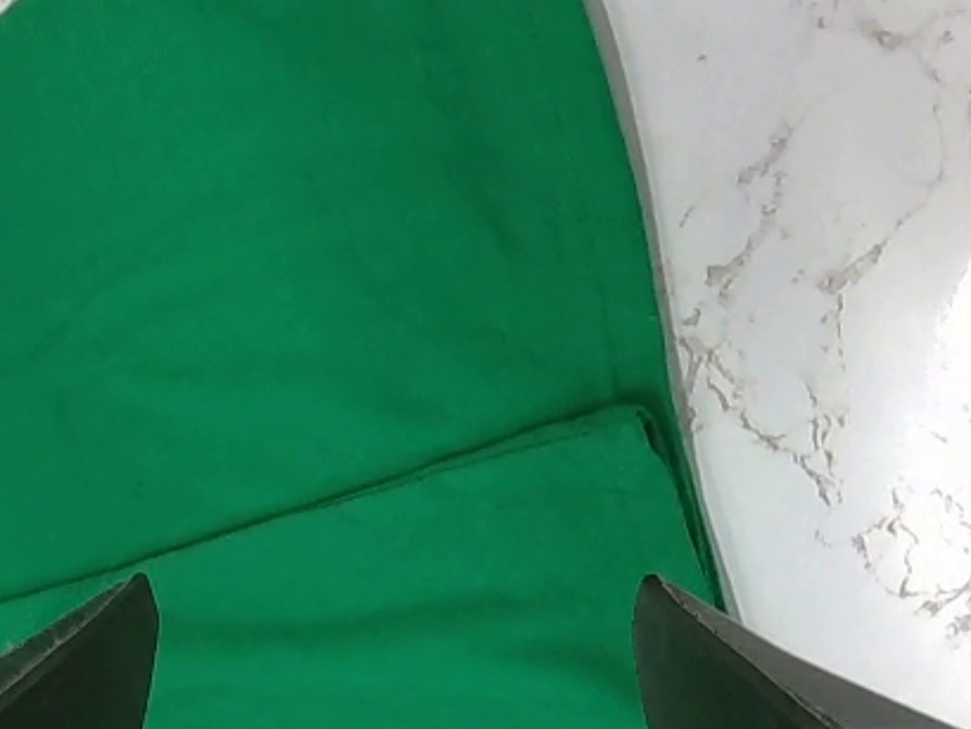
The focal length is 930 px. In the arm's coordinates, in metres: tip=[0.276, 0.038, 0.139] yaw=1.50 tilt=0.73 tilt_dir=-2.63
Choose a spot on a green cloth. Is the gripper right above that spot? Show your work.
Green cloth: at (231, 283)
Where the gripper would land: (596, 440)
Offset right in the image ≈ -0.119 m
Offset up in the image ≈ 0.040 m
Image right, in the arm's axes = (cos(yaw), sin(yaw)) = (cos(1.50), sin(1.50)) = (0.071, 0.997)
Image up, in the arm's axes = (-sin(yaw), cos(yaw)) = (-0.997, 0.071)
Move = offset right × image right + offset up × image up = -0.119 × (0.071, 0.997) + 0.040 × (-0.997, 0.071) = (-0.048, -0.116) m
Target = tip + move = (0.276, 0.038) + (-0.048, -0.116) = (0.228, -0.078) m
Length of the move = √((-0.048)² + (-0.116)²) = 0.126 m
Lined up (within 0.02 m)? 0.126 ≥ 0.02, so no
